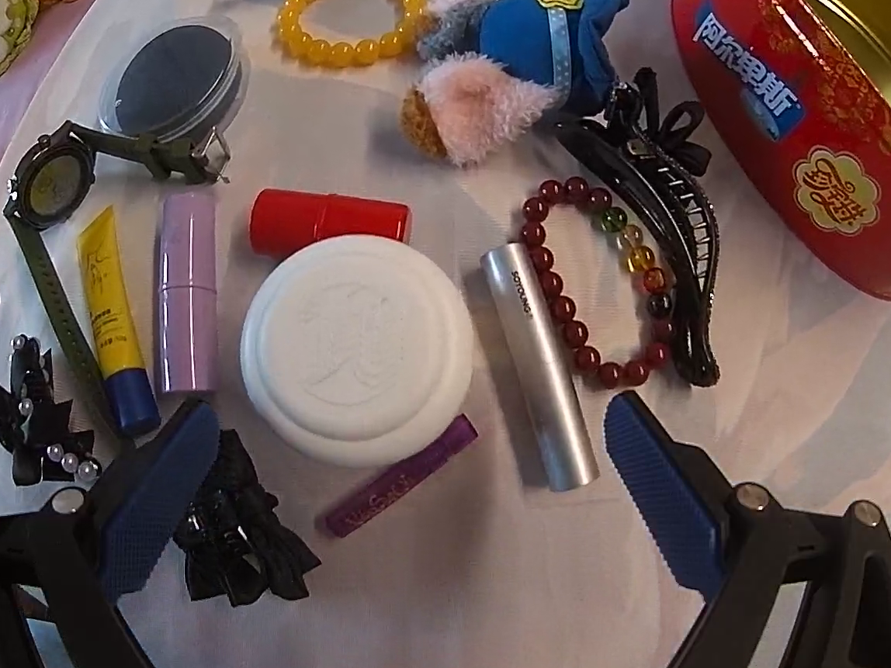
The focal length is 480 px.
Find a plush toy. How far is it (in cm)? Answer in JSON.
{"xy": [514, 57], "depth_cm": 16.0}
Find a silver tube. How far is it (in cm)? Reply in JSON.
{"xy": [545, 375], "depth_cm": 14.5}
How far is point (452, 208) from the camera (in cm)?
18.0
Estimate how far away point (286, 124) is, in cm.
19.7
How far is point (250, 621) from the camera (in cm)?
13.1
